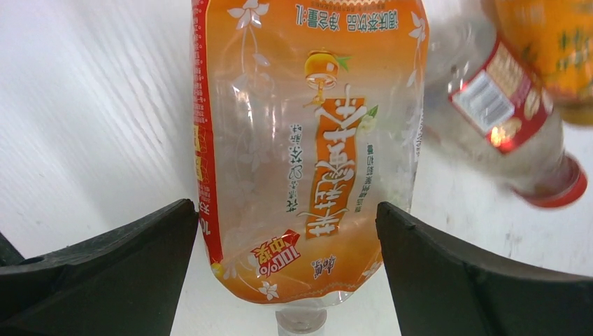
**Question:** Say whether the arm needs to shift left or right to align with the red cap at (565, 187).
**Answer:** Should be right.

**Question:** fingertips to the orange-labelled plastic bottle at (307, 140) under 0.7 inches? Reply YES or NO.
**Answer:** NO

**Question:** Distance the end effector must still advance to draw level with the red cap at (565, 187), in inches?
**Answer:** About 1.3 inches, forward only.

